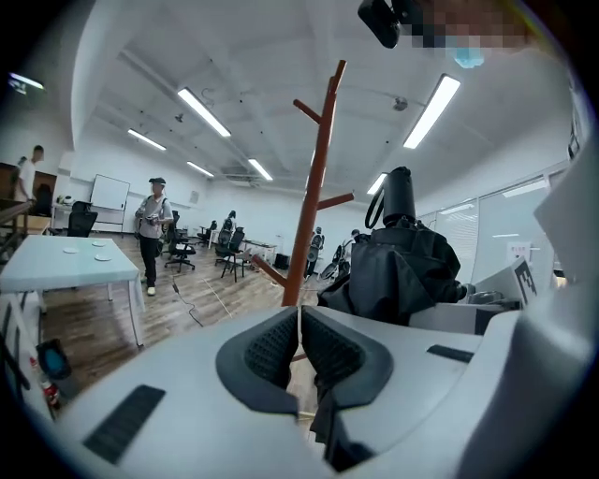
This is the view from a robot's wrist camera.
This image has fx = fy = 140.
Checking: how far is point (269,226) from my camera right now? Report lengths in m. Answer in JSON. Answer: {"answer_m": 5.58}
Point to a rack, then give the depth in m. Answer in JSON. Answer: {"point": [314, 186], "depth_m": 0.36}
